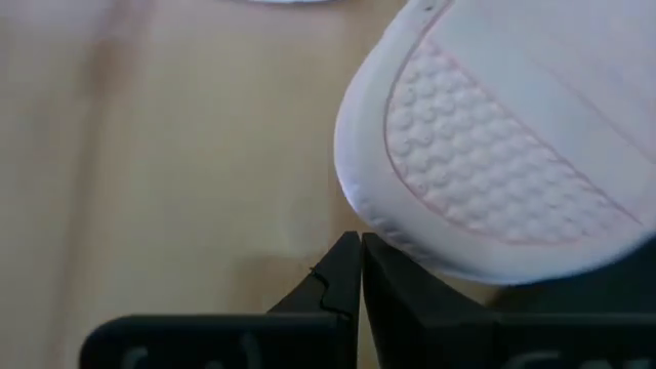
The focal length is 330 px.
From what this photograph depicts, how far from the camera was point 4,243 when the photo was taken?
11.4 cm

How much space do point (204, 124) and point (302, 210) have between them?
5.5 cm

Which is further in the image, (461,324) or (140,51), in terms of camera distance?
(140,51)

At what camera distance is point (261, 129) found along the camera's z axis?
0.143 metres

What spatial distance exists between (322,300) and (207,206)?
0.084 m

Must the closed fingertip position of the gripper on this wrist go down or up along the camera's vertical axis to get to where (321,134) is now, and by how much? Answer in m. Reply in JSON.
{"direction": "up", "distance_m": 0.043}

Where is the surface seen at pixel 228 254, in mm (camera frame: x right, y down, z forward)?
(-39, 25, 126)

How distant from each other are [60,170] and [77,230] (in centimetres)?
2.4

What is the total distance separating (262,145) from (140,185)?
0.050 m

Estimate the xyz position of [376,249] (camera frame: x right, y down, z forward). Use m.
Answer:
(0.012, 0.016, 0.089)

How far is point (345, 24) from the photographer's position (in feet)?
0.547

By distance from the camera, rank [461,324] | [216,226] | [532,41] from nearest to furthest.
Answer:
[461,324] < [532,41] < [216,226]

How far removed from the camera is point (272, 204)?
13.5cm

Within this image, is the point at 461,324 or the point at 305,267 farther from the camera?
the point at 305,267

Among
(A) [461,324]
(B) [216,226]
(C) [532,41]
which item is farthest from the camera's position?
(B) [216,226]

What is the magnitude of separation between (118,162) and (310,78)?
88 millimetres

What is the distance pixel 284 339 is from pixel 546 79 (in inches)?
3.75

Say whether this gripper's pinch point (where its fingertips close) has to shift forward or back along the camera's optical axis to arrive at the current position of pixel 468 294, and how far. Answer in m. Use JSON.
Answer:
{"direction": "forward", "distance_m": 0.030}

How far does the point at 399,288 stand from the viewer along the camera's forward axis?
68mm

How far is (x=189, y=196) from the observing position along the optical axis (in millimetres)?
130

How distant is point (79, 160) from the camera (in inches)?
4.93

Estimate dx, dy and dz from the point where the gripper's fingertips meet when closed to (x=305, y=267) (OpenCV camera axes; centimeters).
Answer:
(-2.0, 1.2, 2.1)

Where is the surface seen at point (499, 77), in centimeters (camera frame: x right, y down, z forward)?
(4.5, -3.0, 8.8)

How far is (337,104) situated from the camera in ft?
0.503

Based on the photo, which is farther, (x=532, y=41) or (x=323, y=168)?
(x=323, y=168)

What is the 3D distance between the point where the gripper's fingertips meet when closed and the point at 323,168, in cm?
4.6

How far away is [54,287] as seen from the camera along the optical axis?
0.113 m
